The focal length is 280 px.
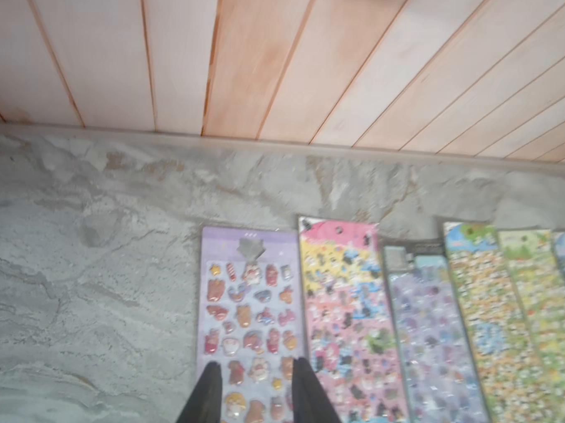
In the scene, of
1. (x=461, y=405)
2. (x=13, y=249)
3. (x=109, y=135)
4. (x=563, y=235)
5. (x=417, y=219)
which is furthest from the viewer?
(x=563, y=235)

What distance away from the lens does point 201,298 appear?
0.776 feet

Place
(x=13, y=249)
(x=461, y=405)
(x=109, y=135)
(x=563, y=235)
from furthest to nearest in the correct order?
(x=563, y=235)
(x=461, y=405)
(x=109, y=135)
(x=13, y=249)

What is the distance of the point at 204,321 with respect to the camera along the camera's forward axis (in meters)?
0.232

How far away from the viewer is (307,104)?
28.7 centimetres

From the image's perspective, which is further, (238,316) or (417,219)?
(417,219)

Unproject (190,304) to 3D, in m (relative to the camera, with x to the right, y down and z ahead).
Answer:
(-0.079, 0.075, 0.232)

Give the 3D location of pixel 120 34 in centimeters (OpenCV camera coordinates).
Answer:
(-11.4, -11.6, 18.6)

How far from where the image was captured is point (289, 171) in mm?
314

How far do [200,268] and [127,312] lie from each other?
2.60 inches

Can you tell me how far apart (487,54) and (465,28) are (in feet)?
0.159

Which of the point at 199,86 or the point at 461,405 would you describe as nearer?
the point at 199,86

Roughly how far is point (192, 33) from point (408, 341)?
322 millimetres

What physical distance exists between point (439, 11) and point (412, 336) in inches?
10.67

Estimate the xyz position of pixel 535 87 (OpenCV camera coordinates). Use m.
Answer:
(0.272, -0.126, 0.331)

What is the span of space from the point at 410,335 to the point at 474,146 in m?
0.284

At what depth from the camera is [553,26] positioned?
10.13 inches

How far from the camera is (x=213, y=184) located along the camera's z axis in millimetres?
277

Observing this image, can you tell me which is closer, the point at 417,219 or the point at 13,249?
the point at 13,249

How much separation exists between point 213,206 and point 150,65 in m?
0.124

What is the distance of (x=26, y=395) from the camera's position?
0.176 meters

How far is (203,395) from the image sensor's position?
7.3 cm

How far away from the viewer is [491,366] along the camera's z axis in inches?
12.48
